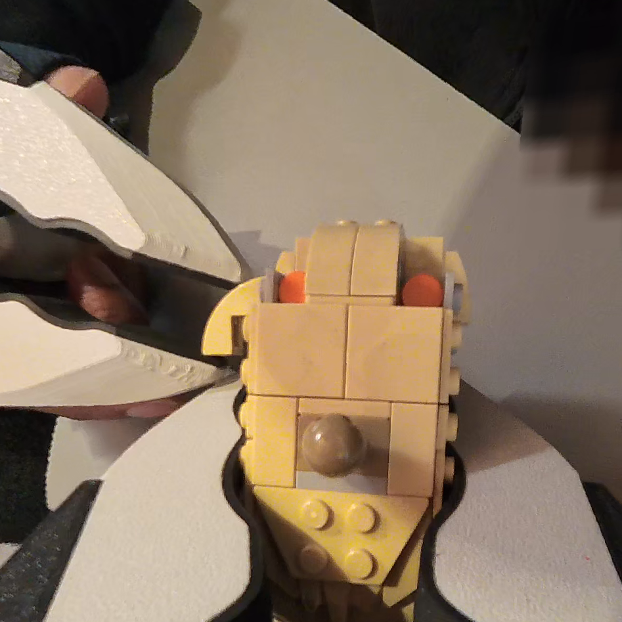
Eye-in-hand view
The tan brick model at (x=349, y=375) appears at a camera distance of 9.0cm.
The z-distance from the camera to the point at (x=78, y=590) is 6.7cm.
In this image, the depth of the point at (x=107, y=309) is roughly 18.8cm.
